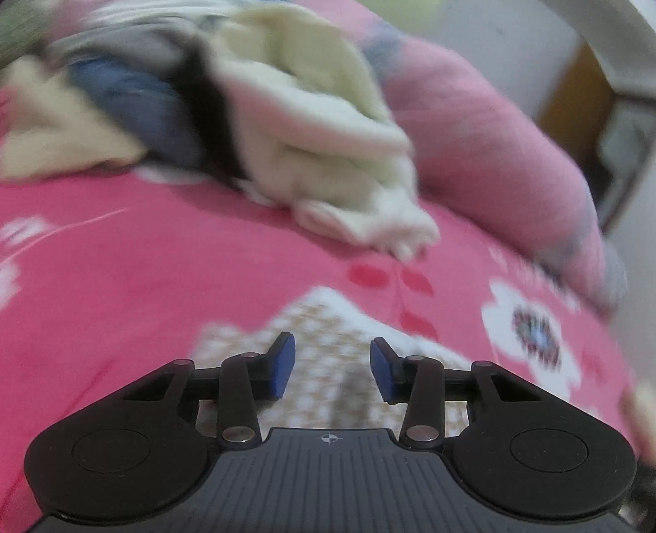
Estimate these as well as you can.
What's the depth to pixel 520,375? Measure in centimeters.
About 29.7 cm
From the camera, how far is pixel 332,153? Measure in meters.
About 0.306 m
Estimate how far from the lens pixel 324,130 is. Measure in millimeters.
About 269 mm
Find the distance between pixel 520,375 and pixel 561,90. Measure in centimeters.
About 229.0 cm
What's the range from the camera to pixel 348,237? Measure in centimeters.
About 31.2 cm
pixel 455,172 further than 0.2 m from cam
Yes
